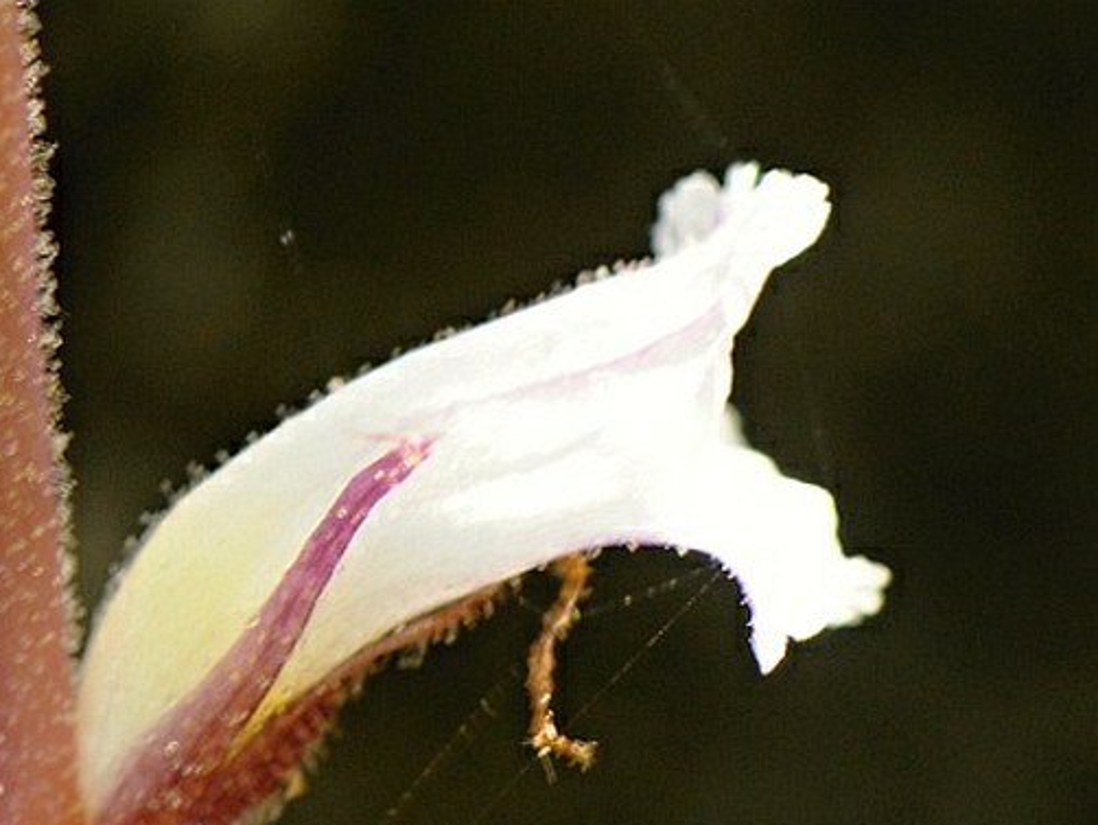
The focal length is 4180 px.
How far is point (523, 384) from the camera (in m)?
0.08
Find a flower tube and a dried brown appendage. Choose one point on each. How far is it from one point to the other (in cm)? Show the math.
Flower tube: pixel (453, 519), depth ≈ 7.8 cm
Dried brown appendage: pixel (547, 666), depth ≈ 8.0 cm
Difference across the image ≈ 0.3 cm
Depth difference = 8.0 − 7.8 = 0.2 cm
Total distance = √(difference across the image² + depth difference²) = √(0.3² + 0.2²) = 0.4 cm
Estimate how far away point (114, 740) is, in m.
0.08
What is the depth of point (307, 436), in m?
0.08
